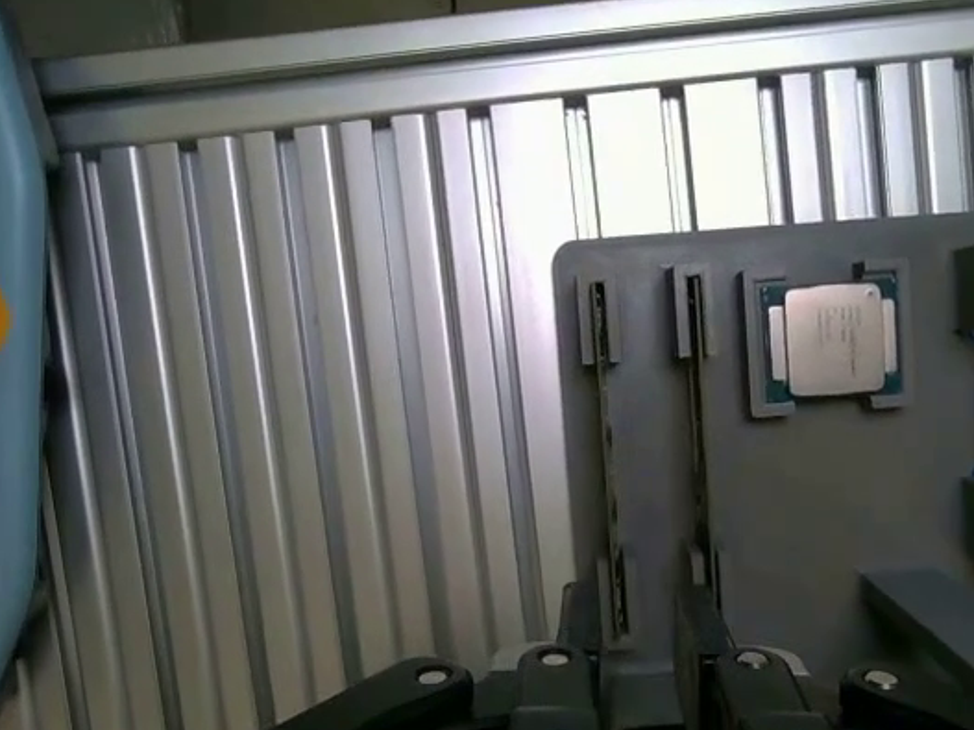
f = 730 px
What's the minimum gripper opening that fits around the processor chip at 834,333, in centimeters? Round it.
I'd put it at 4 centimeters.
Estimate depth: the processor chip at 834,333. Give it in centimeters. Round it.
Its depth is about 28 centimeters.
